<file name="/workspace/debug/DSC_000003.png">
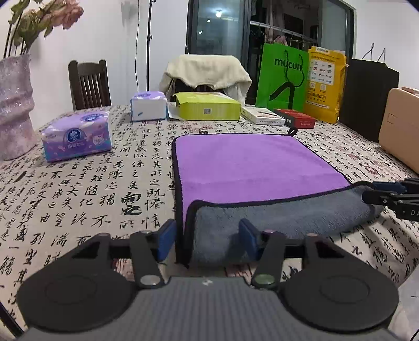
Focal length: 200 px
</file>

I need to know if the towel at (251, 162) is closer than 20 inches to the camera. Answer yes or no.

Yes.

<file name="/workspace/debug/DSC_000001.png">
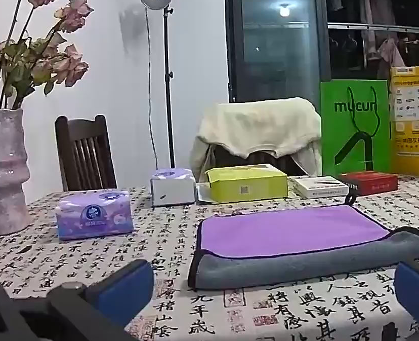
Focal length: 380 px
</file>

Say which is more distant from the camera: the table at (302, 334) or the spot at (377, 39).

The spot at (377, 39).

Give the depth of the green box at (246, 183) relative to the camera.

32.5 inches.

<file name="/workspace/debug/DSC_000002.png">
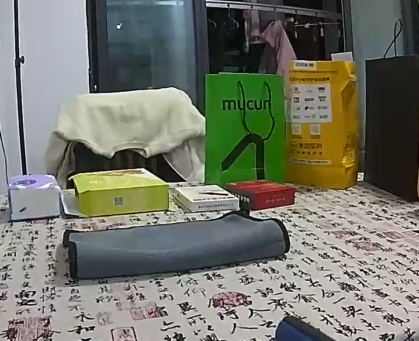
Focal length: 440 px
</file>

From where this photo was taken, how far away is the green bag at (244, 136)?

39.4 inches.

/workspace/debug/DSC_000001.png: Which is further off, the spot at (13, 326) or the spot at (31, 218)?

The spot at (31, 218).

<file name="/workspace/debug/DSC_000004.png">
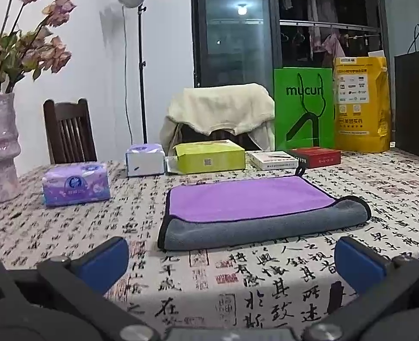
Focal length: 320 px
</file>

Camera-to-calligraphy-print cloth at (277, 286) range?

12.3 inches.

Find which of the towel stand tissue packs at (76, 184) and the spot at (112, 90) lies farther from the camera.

The spot at (112, 90).

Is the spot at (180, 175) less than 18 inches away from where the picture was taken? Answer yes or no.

No.

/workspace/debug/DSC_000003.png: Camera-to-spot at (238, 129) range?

18.5 inches.

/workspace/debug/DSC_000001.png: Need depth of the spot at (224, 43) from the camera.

91.3 inches.

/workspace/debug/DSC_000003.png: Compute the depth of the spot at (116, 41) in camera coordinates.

45.8 inches.

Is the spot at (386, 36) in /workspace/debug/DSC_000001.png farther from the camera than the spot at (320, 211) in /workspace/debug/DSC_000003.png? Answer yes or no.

Yes.

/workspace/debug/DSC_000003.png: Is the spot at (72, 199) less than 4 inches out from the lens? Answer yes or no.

No.

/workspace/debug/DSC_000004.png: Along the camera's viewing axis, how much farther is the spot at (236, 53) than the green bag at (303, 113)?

58.4 inches.

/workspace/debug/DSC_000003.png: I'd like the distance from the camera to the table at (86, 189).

9.0 inches.

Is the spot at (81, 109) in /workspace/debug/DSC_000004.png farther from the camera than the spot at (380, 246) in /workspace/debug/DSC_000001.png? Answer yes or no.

Yes.

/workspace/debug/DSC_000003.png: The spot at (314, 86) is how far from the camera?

25.5 inches.

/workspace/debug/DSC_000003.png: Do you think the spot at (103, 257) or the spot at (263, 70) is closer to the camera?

The spot at (103, 257).

